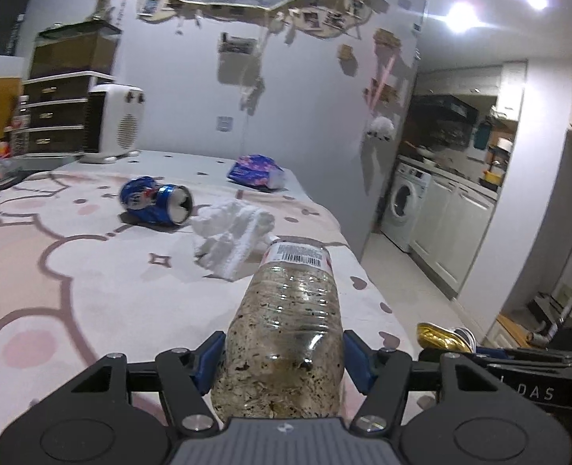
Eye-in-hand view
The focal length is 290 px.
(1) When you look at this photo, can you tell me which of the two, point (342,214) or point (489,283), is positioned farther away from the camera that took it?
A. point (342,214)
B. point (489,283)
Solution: B
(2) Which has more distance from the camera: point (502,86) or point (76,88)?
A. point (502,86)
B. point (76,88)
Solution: A
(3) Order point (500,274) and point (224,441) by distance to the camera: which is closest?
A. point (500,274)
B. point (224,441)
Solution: B
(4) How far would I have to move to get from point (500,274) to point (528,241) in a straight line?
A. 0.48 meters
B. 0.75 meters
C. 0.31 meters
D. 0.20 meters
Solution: C
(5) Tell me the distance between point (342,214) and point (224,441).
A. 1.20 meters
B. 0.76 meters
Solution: A
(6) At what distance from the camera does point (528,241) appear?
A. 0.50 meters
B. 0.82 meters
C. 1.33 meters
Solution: C
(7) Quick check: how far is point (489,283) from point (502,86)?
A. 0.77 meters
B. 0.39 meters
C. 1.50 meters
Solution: C
